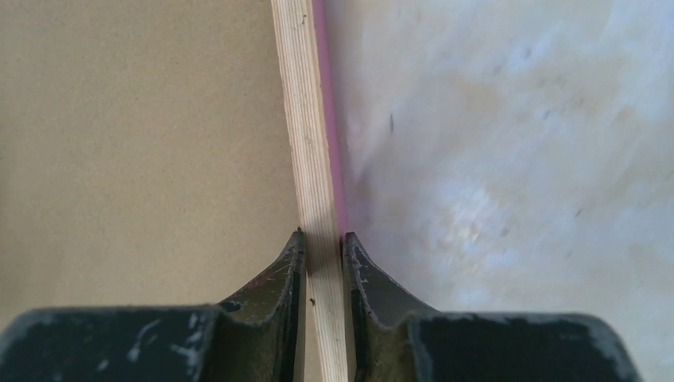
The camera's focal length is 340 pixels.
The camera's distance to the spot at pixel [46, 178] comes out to 185 millimetres.
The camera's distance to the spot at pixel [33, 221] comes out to 194 millimetres.
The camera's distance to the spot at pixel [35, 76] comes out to 173 millimetres.
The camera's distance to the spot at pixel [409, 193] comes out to 148 millimetres.
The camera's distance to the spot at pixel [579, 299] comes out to 143 millimetres.
